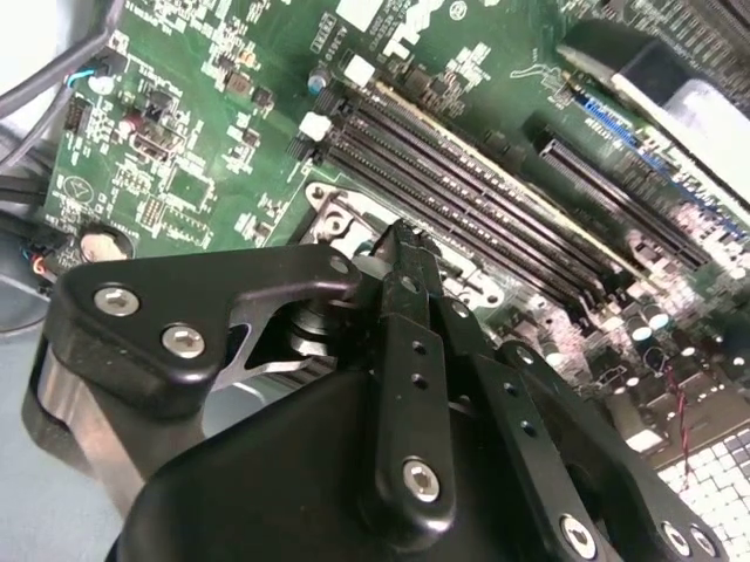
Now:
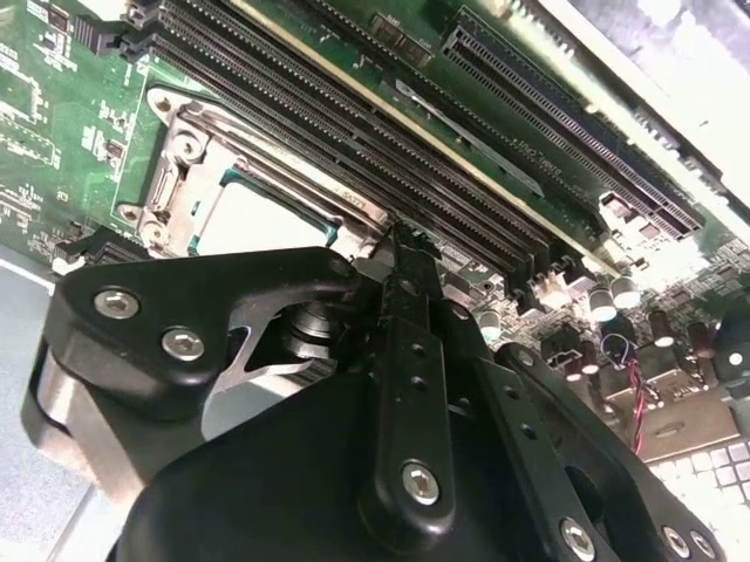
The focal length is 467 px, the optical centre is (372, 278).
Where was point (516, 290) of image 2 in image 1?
[580, 319]
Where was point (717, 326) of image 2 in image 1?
[720, 338]
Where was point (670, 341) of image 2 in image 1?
[692, 350]
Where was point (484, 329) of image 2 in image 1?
[549, 356]
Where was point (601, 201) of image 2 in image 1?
[635, 249]
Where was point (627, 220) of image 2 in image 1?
[654, 262]
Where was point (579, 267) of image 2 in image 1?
[628, 296]
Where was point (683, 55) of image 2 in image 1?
[746, 161]
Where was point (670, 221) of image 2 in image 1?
[688, 259]
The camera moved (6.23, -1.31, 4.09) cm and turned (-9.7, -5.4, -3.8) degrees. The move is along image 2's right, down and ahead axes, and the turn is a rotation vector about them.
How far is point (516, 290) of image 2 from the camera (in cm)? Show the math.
Same point in image 1: (580, 319)
Lens distortion: small
Without the rotation = (580, 319) rotated by (9.7, 5.4, 3.8) degrees = (634, 256)
Shift in x = 634 − 516 = 118 px
Pixels from centre = 634 − 372 = 262 px
Depth = (focal length × move right − pixels from centre × move ahead) ÷ shift = (467 × 6.23 − 262 × 4.09) ÷ 118 = (2909.41 − 1071.58) ÷ 118 = 1837.83 ÷ 118 = 15.6 cm
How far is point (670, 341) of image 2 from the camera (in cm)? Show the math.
Same point in image 1: (692, 350)
Lens distortion: small
Without the rotation = (692, 350) rotated by (9.7, 5.4, 3.8) degrees = (752, 296)
Shift in x = 752 − 670 = 82 px
Pixels from centre = 752 − 372 = 380 px
Depth = (focal length × move right − pixels from centre × move ahead) ÷ shift = (467 × 6.23 − 380 × 4.09) ÷ 82 = (2909.41 − 1554.2) ÷ 82 = 1355.21 ÷ 82 = 16.5 cm
